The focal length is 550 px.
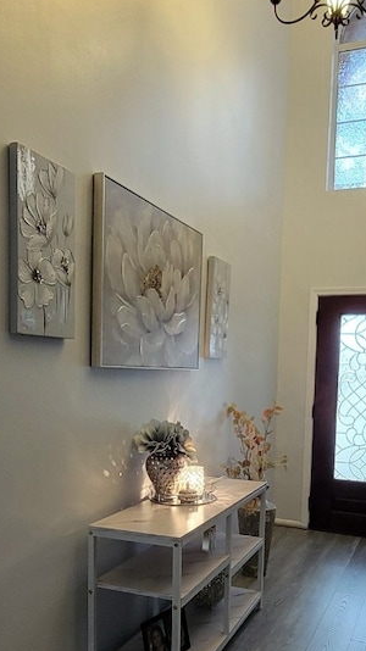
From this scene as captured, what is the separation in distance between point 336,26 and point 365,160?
1.78 meters

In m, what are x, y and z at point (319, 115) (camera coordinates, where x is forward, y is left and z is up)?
(4.73, -1.10, 1.62)

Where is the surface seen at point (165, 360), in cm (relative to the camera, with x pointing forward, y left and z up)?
(261, 8, -19)

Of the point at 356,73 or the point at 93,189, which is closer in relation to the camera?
the point at 93,189

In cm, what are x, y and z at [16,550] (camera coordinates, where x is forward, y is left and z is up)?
(173, 54, -74)

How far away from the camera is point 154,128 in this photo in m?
2.68

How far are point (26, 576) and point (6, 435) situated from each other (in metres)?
0.49

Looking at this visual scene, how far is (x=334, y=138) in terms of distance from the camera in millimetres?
4713

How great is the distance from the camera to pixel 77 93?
7.09 ft

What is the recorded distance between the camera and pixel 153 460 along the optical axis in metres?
2.37

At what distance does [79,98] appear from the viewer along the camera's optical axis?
2.17 m

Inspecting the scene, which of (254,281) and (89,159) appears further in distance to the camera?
(254,281)

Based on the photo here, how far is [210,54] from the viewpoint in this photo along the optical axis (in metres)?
3.32

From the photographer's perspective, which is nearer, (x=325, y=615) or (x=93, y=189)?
(x=93, y=189)

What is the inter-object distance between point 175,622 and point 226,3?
335cm

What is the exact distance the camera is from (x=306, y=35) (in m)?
4.82

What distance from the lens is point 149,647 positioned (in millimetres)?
2012

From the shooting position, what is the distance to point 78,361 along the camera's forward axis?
2073 mm

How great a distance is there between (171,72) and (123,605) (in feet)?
8.08

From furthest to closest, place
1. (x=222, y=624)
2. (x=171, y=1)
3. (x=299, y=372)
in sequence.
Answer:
(x=299, y=372)
(x=171, y=1)
(x=222, y=624)

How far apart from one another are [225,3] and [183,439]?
8.48 feet

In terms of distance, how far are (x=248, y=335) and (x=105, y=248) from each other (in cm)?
195

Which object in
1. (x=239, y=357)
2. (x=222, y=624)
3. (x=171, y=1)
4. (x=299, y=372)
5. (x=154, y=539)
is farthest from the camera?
(x=299, y=372)
